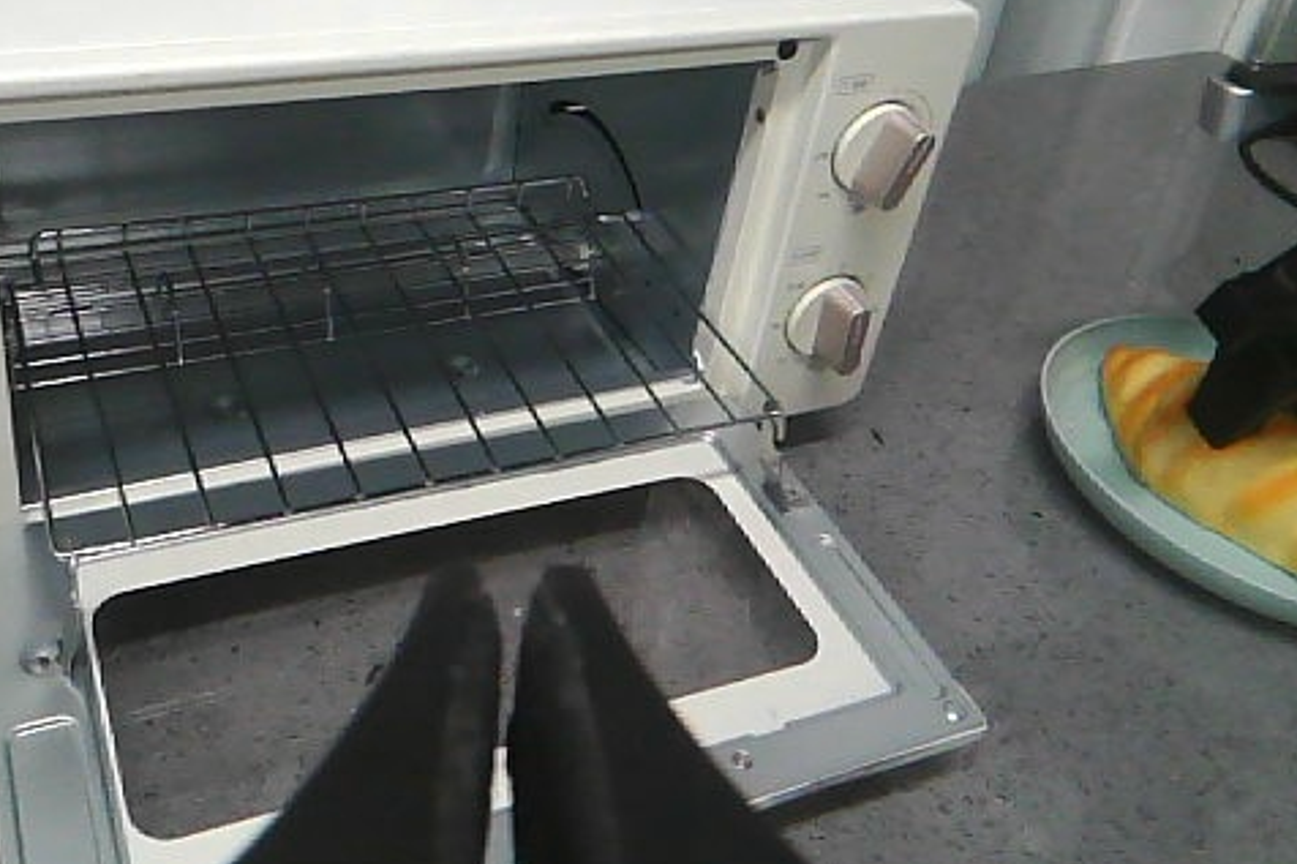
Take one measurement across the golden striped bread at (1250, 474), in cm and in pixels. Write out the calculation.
Physical span ≈ 5.4 cm
Opposite edges: (1218, 529), (1285, 414)
Span in the image = √((1285 − 1218)² + (529 − 414)²) = 133 px
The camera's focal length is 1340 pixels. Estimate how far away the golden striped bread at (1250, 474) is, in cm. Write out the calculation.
Distance = focal length × physical span ÷ span in the image = 1340 × 5.4 ÷ 133 = 54.4 cm
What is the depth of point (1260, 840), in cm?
43.7
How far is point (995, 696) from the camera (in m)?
0.476
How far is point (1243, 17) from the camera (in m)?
1.027
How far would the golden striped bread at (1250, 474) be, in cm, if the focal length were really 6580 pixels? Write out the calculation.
Distance = focal length × physical span ÷ span in the image = 6580 × 5.4 ÷ 133 = 267.2 cm
